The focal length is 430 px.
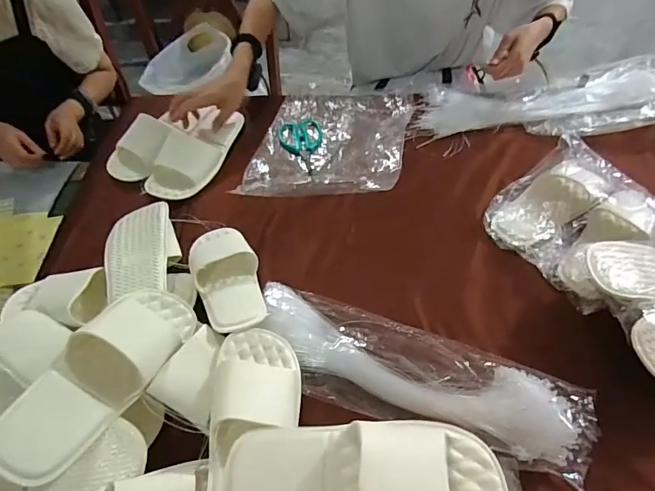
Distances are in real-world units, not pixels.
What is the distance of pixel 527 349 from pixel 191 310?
0.486 m

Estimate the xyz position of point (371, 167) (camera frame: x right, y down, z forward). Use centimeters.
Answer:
(7.7, -13.2, 76.7)

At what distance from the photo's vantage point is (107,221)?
772mm

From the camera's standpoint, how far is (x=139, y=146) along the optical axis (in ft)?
2.737

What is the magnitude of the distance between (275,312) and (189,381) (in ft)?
0.489

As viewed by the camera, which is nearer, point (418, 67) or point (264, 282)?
point (264, 282)

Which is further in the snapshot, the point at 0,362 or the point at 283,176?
the point at 283,176

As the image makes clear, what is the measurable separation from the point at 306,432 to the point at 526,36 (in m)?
0.796

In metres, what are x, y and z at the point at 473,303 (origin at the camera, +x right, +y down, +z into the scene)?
(0.222, 0.091, 0.646)

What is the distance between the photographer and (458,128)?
857 mm

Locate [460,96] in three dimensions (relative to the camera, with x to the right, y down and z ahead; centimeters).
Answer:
(26.8, -29.5, 89.7)

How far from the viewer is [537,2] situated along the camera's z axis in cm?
94.5

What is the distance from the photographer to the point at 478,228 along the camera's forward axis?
0.717 metres

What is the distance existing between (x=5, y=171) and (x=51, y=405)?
2.859ft

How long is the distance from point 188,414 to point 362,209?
433 millimetres

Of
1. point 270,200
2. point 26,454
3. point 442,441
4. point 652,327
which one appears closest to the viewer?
point 442,441

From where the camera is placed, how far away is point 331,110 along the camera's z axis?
91.8cm

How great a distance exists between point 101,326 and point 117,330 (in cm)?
1.9

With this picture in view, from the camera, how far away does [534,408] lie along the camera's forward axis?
0.502 metres

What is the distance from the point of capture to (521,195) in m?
0.740

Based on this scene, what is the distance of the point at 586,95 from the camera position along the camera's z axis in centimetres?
86.7

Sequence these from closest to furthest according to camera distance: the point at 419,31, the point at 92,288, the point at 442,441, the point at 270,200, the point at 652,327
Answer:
the point at 442,441, the point at 652,327, the point at 92,288, the point at 270,200, the point at 419,31

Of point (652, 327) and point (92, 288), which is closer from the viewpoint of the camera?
point (652, 327)
